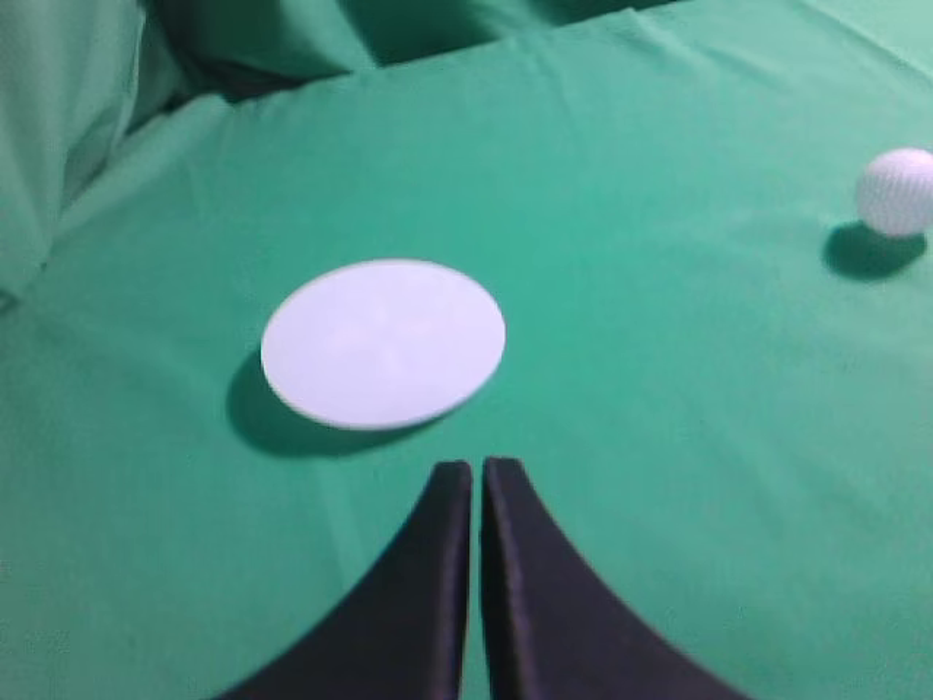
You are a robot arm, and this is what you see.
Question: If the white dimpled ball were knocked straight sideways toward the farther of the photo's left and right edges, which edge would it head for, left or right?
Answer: Left.

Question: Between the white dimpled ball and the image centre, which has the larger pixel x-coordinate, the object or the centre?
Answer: The object.

